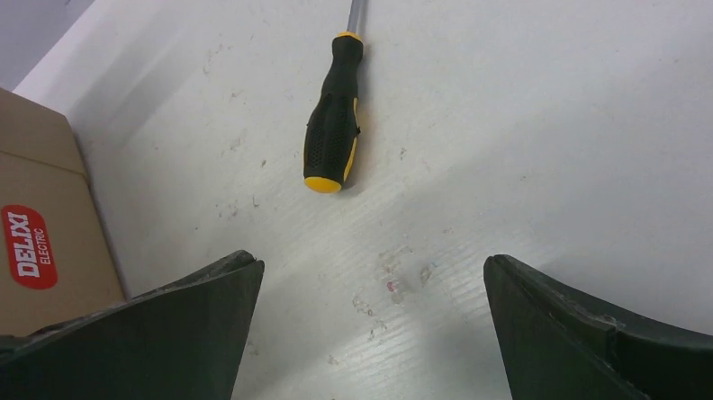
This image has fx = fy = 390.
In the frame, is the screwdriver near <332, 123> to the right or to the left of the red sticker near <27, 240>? right
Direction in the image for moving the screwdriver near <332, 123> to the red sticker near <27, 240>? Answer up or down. down
